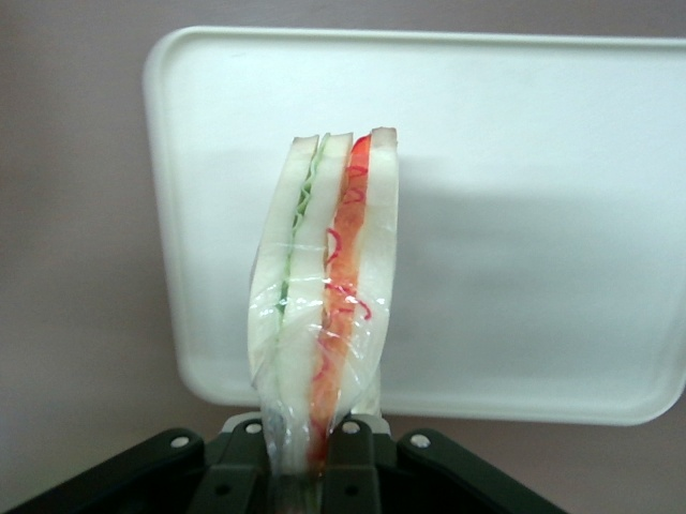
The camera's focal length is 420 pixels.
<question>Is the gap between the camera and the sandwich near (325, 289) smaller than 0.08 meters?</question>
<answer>no</answer>
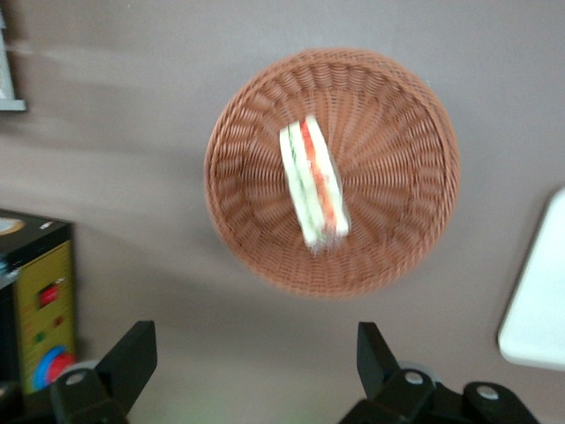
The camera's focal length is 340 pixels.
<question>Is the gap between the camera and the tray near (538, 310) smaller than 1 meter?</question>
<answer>yes</answer>
